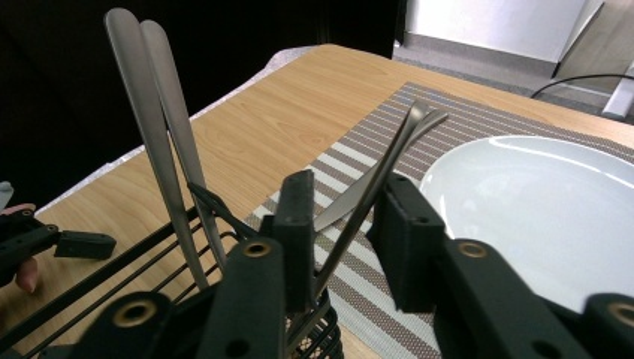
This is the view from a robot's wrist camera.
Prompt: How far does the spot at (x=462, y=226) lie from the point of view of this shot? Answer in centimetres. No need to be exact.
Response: 26 centimeters

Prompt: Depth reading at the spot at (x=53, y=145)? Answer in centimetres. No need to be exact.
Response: 93 centimeters

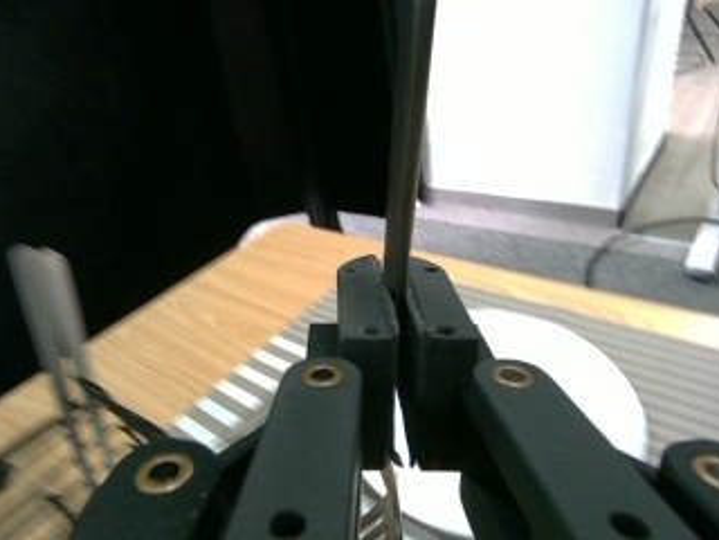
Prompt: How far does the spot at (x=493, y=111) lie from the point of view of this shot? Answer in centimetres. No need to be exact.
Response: 174 centimeters

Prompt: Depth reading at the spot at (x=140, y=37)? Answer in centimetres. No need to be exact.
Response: 117 centimeters

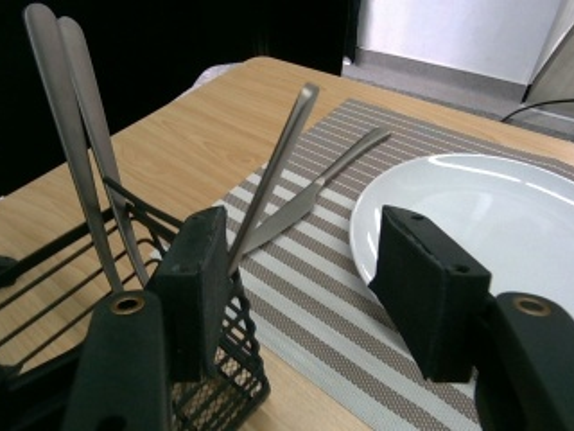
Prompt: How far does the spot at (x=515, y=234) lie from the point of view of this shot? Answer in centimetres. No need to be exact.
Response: 30 centimeters

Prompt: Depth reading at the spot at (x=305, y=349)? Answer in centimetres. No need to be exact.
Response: 25 centimeters

